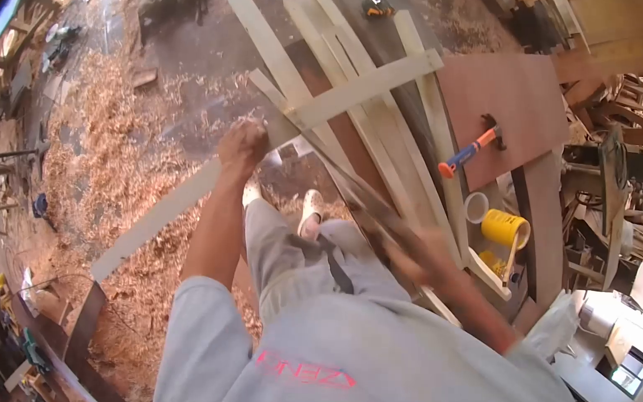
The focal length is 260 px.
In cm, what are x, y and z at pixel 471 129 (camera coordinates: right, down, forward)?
(41.8, -20.9, 61.7)

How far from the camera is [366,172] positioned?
2.075 feet

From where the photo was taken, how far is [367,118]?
0.55 metres

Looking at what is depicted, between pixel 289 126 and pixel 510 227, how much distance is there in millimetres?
620

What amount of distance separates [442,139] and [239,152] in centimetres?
46.0

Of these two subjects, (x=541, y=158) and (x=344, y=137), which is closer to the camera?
(x=344, y=137)

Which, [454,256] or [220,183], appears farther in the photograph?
[454,256]

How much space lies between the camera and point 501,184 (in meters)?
0.98

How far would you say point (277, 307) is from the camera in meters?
0.47

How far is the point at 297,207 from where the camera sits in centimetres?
144.6

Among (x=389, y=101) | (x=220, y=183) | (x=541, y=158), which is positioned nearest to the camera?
(x=220, y=183)

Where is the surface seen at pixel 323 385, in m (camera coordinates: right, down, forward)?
(-0.001, 0.170, 0.194)

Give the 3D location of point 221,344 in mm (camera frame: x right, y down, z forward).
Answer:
(-105, 144, 219)

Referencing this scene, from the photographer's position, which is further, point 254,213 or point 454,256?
point 254,213

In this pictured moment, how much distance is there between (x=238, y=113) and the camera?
131.6 centimetres

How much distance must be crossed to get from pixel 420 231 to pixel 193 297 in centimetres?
54.7

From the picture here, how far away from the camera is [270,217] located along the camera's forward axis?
2.237ft

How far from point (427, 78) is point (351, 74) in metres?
0.19

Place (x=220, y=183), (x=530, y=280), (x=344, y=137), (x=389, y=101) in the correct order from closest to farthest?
(x=220, y=183)
(x=389, y=101)
(x=344, y=137)
(x=530, y=280)

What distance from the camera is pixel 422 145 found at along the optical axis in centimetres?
61.2

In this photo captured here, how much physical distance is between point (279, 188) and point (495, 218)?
110.7cm

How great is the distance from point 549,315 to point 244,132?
1.47 metres

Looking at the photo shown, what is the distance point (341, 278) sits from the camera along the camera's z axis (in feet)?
1.56
